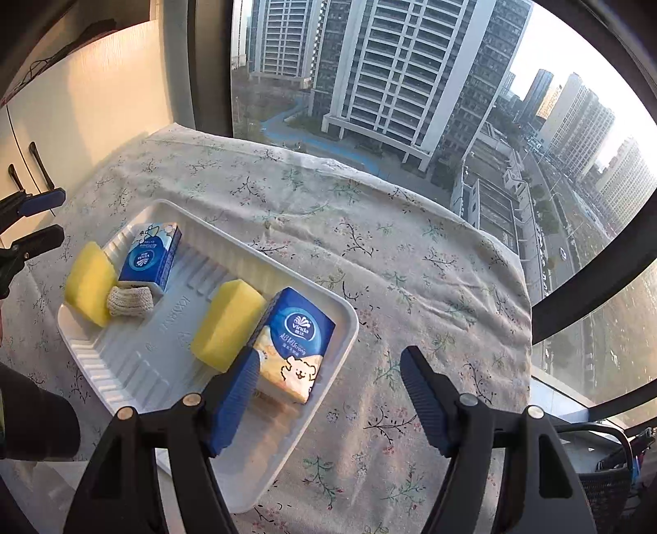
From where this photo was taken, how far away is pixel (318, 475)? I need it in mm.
159 millimetres from the camera.
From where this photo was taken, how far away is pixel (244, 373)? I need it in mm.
96 millimetres from the camera.
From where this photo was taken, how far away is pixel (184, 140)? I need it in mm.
356 millimetres from the camera.
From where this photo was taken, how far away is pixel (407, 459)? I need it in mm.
173 millimetres from the camera.
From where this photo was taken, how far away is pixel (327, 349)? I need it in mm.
193 millimetres from the camera.
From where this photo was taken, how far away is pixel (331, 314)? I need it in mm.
209 millimetres from the camera.
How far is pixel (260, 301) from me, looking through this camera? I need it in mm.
That's 177 millimetres.
